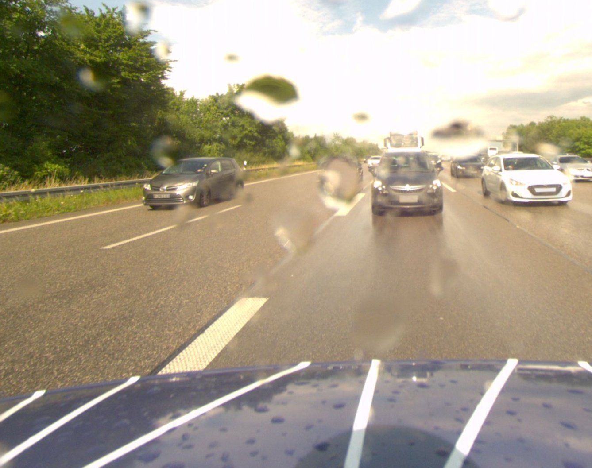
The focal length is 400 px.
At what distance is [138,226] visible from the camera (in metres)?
11.3

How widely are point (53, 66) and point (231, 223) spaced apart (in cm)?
1319

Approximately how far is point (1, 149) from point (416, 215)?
51.1 ft

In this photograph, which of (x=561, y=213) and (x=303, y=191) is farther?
(x=303, y=191)

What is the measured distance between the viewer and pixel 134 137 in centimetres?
2340

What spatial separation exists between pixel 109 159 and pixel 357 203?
13888 millimetres

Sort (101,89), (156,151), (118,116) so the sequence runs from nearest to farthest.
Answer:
(101,89)
(118,116)
(156,151)

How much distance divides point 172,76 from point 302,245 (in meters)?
18.2

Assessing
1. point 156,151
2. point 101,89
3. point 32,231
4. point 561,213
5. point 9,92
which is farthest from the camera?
point 156,151

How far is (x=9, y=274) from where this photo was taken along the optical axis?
7199 millimetres

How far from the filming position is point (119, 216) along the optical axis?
13.4 meters

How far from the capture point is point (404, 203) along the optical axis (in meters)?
9.73

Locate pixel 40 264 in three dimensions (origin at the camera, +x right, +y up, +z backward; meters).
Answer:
(-3.96, -0.40, -7.69)

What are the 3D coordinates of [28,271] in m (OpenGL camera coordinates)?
(-3.91, -0.47, -7.30)

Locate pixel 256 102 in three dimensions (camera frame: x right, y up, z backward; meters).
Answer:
(-3.55, 12.66, -38.90)

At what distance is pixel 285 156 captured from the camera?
48.7 metres

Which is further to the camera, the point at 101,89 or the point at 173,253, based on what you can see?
the point at 101,89

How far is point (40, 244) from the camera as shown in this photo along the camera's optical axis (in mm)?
9589

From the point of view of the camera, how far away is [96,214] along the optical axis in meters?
14.7

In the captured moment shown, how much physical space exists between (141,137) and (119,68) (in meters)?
4.45

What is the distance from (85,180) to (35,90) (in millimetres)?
4234

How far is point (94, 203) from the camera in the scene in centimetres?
1567

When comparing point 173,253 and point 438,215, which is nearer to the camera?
point 173,253
